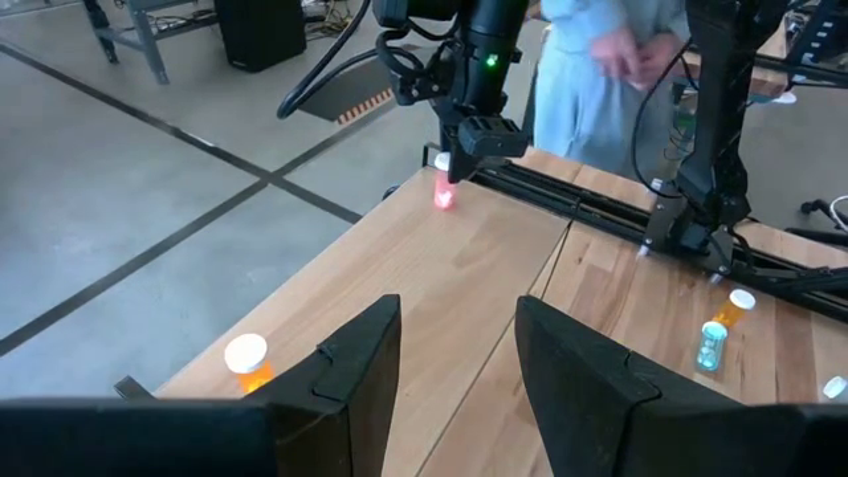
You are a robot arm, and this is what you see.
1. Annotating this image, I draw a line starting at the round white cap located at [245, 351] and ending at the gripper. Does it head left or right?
Right.
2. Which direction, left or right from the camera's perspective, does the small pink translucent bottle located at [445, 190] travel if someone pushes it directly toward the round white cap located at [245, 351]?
Left.
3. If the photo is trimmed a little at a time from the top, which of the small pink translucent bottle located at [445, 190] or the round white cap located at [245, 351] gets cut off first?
The small pink translucent bottle.
